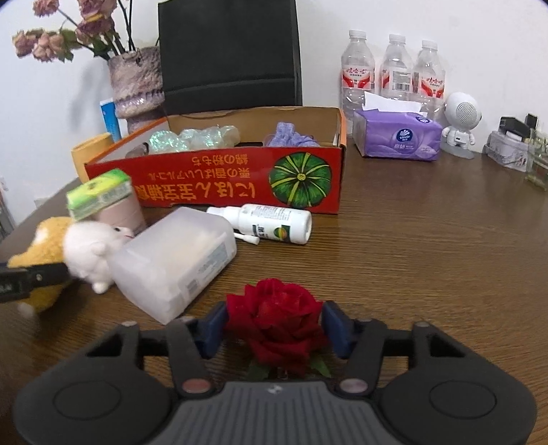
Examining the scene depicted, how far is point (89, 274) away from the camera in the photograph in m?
0.179

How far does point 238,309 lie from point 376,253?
5.48 inches

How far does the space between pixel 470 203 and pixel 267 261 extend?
27.3 centimetres

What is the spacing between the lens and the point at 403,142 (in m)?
0.380

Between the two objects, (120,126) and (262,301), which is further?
(120,126)

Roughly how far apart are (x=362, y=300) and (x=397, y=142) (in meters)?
0.307

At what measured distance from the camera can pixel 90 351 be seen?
0.061 metres

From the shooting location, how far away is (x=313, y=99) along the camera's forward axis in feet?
1.731

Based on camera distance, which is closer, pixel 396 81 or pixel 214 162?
pixel 214 162

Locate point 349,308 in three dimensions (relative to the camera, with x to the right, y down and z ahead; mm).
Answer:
(52, 58, 171)

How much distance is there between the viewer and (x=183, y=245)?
17.4 cm

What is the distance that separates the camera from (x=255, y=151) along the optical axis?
24.2 cm

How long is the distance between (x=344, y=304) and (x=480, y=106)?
1.918 feet

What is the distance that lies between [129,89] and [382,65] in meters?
0.508

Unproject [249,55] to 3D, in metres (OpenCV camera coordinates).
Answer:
(-0.042, -0.285, 0.389)

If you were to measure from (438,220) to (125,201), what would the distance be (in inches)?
12.62

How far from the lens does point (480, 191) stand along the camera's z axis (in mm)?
306

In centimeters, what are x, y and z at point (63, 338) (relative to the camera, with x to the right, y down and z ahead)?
(-17.0, 8.8, 15.0)

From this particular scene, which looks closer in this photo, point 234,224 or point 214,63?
point 234,224

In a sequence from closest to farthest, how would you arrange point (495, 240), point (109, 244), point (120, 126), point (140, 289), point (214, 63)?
point (140, 289)
point (109, 244)
point (495, 240)
point (214, 63)
point (120, 126)

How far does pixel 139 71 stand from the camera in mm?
441

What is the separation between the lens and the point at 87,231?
191 mm

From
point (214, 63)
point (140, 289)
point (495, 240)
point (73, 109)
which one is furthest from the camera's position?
point (73, 109)
